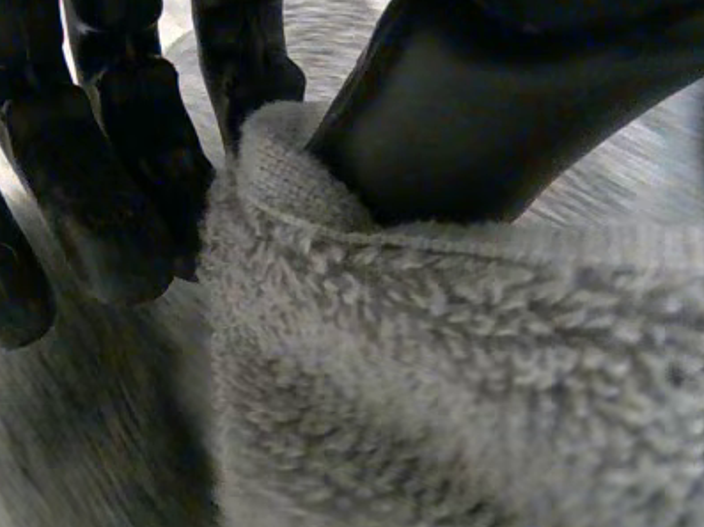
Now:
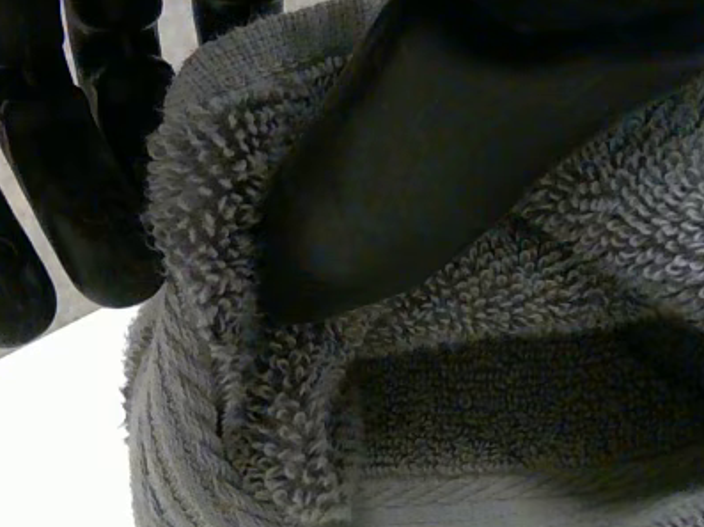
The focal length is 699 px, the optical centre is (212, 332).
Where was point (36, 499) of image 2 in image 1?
out of view
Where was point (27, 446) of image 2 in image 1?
out of view
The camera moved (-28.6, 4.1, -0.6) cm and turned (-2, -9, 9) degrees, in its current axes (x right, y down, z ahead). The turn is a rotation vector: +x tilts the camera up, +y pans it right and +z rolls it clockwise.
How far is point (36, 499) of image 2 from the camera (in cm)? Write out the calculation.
In image 1: out of view, so can't triangulate
Estimated depth ≈ 42.6 cm
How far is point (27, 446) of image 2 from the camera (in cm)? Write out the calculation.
In image 1: out of view, so can't triangulate
Estimated depth ≈ 47.7 cm
